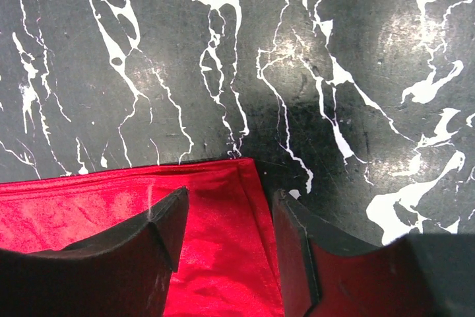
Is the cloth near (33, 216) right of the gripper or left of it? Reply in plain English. Relative to the gripper, the cloth near (33, 216) is on the left.
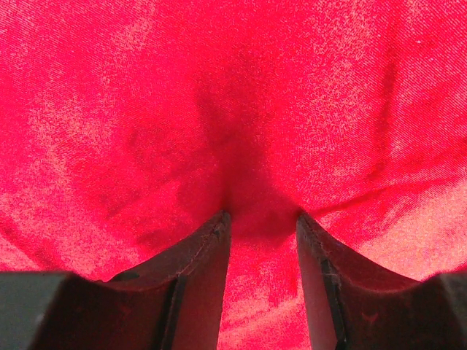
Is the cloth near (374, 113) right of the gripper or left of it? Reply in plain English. Relative to the gripper, the cloth near (374, 113) is on the right.
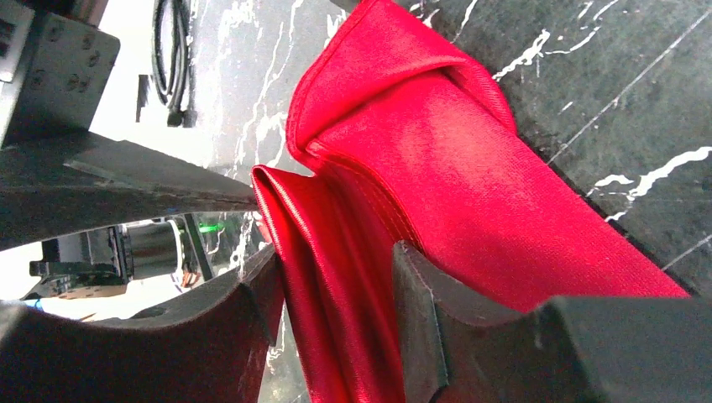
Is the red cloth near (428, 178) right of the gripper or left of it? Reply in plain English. Relative to the gripper, the red cloth near (428, 178) is on the right.
